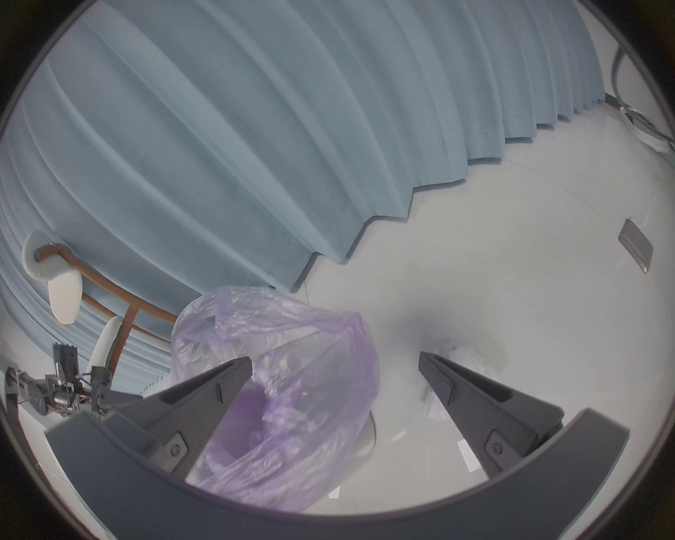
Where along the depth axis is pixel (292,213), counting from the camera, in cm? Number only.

38.2

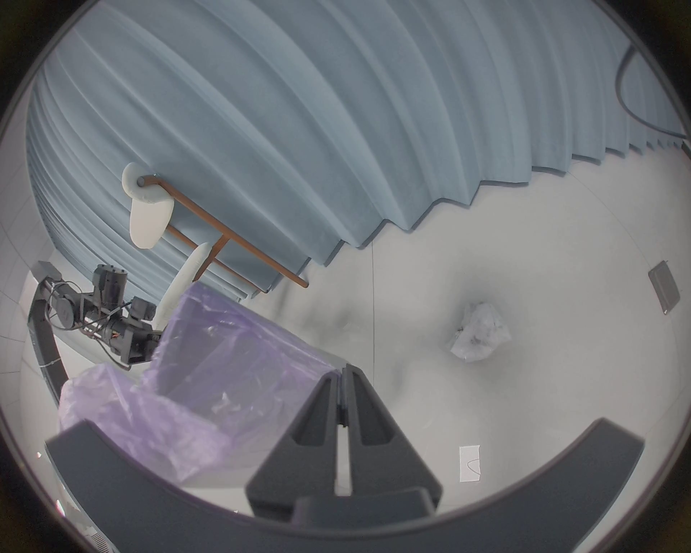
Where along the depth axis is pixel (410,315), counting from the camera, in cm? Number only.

45.8

